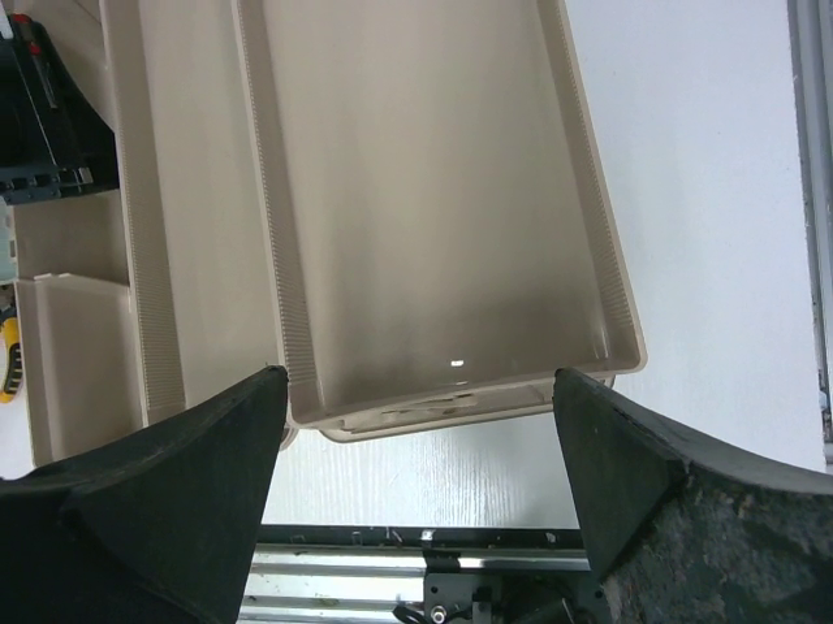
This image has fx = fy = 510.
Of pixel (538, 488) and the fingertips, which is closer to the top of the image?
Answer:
the fingertips
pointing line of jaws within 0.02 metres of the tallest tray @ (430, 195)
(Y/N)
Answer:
N
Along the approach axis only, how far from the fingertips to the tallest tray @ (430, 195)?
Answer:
15.2 centimetres
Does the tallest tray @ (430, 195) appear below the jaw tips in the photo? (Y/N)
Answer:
N
